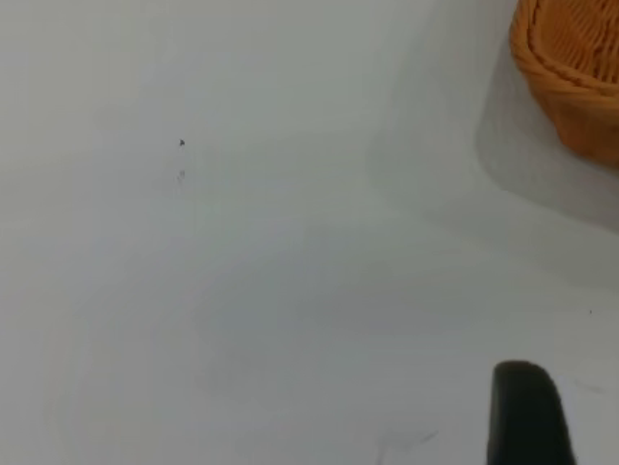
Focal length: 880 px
Depth to the spot at pixel (432, 319), please. Use centimeters.
I'd say 44.5 centimeters.

Using depth, how far is the spot at pixel (15, 454) from the spot at pixel (5, 455), in centimeters?
Straight line: 0.5 centimeters.

Is the spot at pixel (15, 454) in excess of 80 centimeters from the lens?
Nope.

What is the depth value of the spot at pixel (338, 428), in centimeters?
The spot at pixel (338, 428) sits about 42.6 centimeters away.

The spot at pixel (69, 36) is how far from the camera, in centimeters?
Somewhere near 55.0 centimeters.

